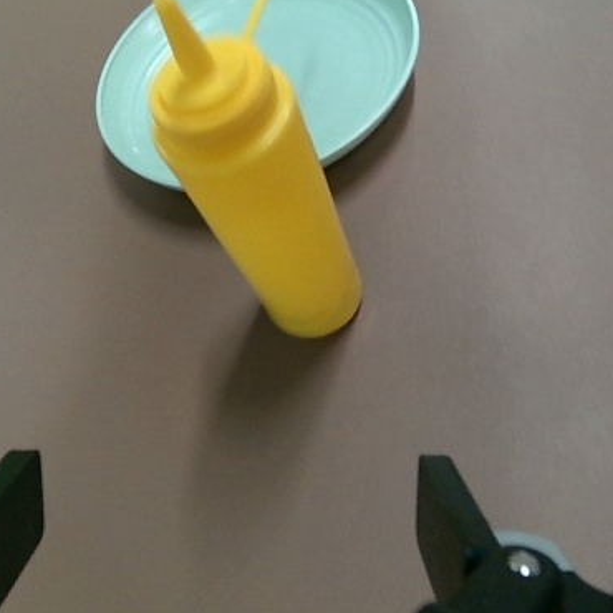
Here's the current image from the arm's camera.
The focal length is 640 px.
(1) gap between jaw tips and the yellow squeeze bottle at (259, 207) in cm?
Solution: 8.0
(2) What's the fingertip-to-target distance if the target is the mint-green plate at (325, 50) in cm?
Solution: 28.4
